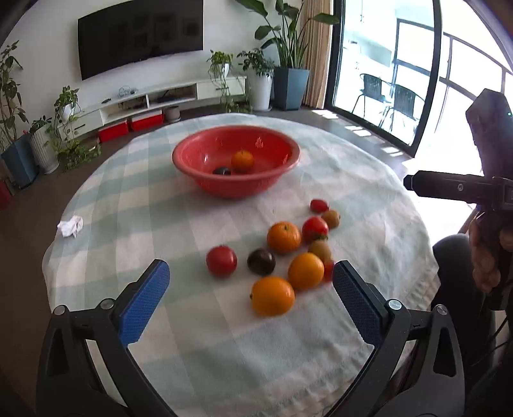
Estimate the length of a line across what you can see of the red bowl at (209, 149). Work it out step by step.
True size ≈ 17.8 cm
Edges: (173, 162), (298, 162)
Apparent size = 298 − 173 = 125 px
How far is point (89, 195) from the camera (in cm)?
29.0
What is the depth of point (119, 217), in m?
0.256
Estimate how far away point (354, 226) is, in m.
0.260
